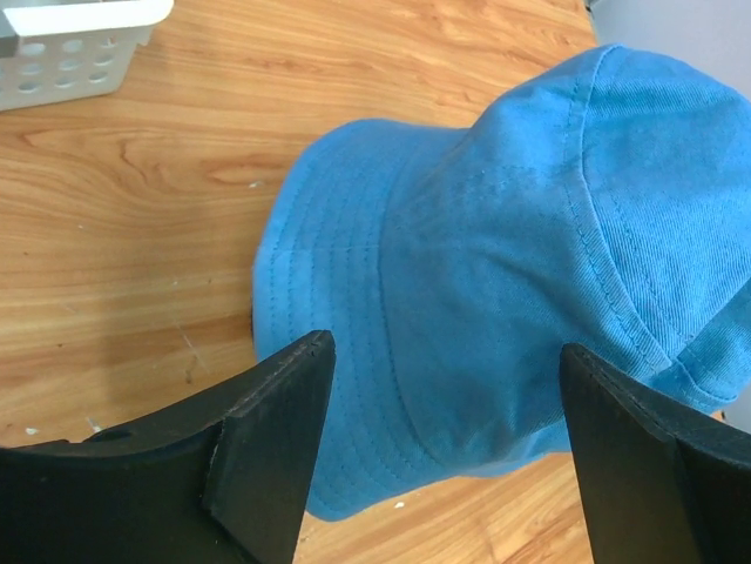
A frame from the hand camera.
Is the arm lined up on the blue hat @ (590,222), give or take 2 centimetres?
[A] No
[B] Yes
[A]

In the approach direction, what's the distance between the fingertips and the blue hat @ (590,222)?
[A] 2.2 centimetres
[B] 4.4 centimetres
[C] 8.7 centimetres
[A]

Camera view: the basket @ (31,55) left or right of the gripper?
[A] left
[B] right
[A]

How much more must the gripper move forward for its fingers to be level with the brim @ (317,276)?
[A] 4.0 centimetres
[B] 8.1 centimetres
[A]

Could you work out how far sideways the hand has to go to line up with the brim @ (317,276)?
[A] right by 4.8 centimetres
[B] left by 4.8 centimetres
[B]

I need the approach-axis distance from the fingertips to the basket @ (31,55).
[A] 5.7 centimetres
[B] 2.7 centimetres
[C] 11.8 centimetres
[C]

